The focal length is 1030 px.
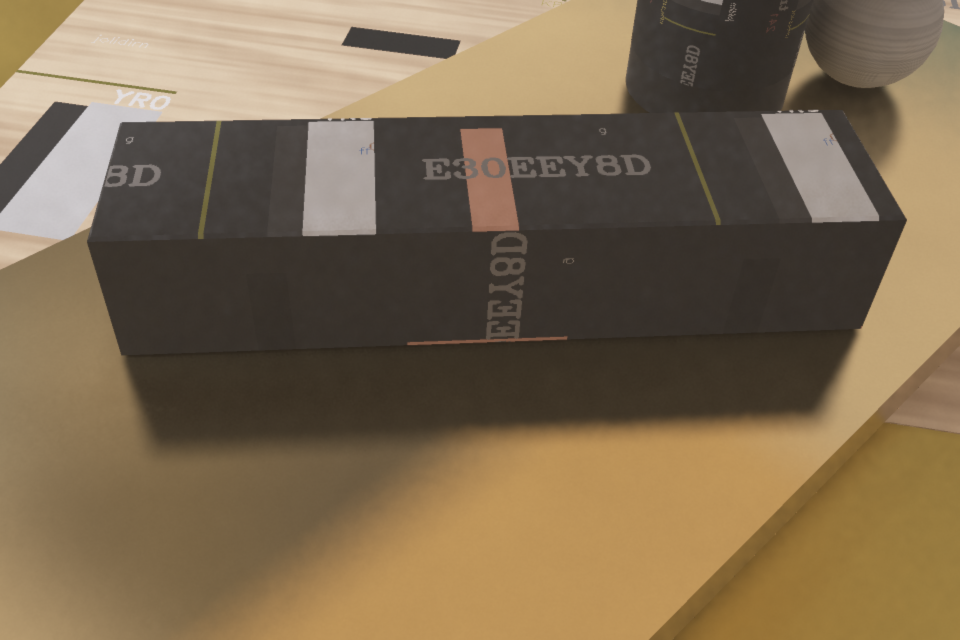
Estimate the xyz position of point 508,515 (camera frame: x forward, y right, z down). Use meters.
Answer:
(0.223, 0.006, 0.042)

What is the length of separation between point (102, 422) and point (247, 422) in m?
0.033

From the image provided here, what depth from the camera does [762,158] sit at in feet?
0.838

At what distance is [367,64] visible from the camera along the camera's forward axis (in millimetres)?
379

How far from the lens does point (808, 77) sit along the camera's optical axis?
1.164ft

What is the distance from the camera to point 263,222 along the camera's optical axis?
0.231 metres

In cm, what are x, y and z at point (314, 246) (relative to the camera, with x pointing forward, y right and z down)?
(23.2, -3.7, -1.6)

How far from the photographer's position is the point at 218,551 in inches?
8.44

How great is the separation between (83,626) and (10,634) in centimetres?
1.4

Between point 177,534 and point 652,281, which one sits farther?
point 652,281

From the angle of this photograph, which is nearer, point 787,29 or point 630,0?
point 787,29

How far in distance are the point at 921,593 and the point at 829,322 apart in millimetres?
70

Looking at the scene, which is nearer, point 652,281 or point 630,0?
point 652,281

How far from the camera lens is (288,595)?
0.208 meters

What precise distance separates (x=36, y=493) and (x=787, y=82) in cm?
24.9

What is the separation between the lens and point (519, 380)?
0.824 feet

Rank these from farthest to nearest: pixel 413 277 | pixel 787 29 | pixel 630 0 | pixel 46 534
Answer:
pixel 630 0, pixel 787 29, pixel 413 277, pixel 46 534

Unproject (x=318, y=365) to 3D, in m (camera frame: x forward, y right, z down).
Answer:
(0.252, -0.039, 0.011)

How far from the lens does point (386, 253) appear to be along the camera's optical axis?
0.235m

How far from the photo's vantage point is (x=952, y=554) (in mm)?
239

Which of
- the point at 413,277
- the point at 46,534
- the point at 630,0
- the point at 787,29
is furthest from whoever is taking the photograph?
the point at 630,0

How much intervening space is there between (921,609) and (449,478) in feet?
0.355

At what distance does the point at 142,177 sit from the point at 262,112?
120mm
